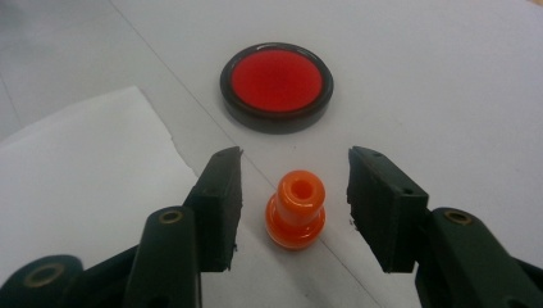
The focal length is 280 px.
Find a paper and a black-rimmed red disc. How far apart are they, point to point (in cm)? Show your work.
Paper: pixel (95, 170), depth ≈ 14.6 cm
Black-rimmed red disc: pixel (275, 77), depth ≈ 17.0 cm
Gap across the image ≈ 11.0 cm
Depth gap = 17.0 − 14.6 = 2.4 cm
Total distance = √(gap across the image² + depth gap²) = √(11.0² + 2.4²) = 11.3 cm
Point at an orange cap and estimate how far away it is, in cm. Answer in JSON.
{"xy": [295, 209], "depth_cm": 8.9}
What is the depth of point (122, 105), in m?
0.170
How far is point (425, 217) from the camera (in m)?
0.068
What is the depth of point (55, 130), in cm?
15.9
